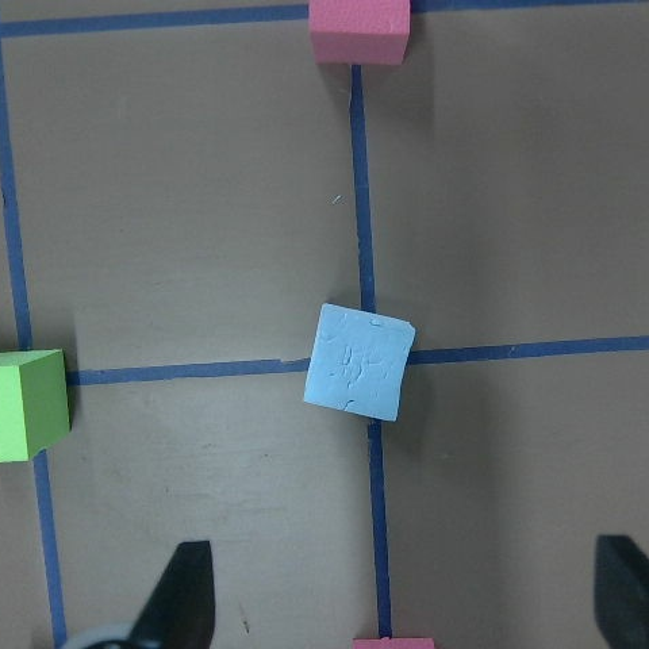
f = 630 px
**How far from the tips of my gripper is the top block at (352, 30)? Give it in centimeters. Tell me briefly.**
That's about 30.5 cm.

